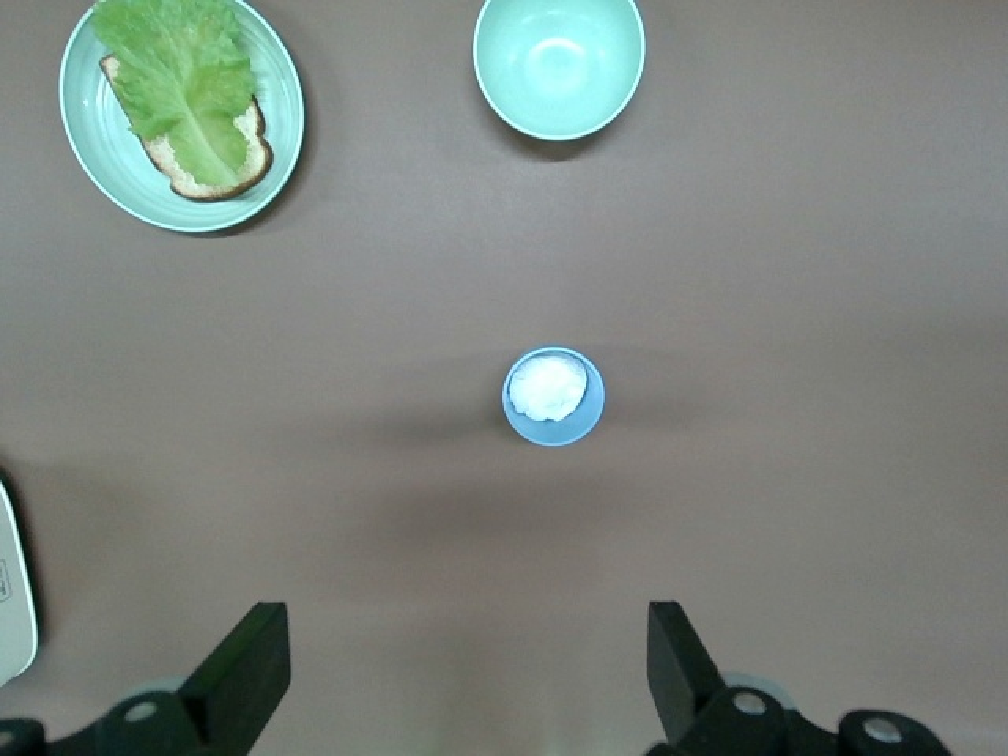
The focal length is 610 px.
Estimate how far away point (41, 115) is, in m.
0.521
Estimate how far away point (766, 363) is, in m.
0.576
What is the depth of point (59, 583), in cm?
60.0
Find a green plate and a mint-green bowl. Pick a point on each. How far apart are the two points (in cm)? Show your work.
Green plate: pixel (111, 153), depth ≈ 51.9 cm
Mint-green bowl: pixel (558, 63), depth ≈ 51.4 cm
Offset across the image ≈ 39.0 cm
Depth offset = 51.9 - 51.4 = 0.5 cm
Straight-line distance = √(offset across the image² + depth offset²) = √(39.0² + 0.5²) = 39.0 cm
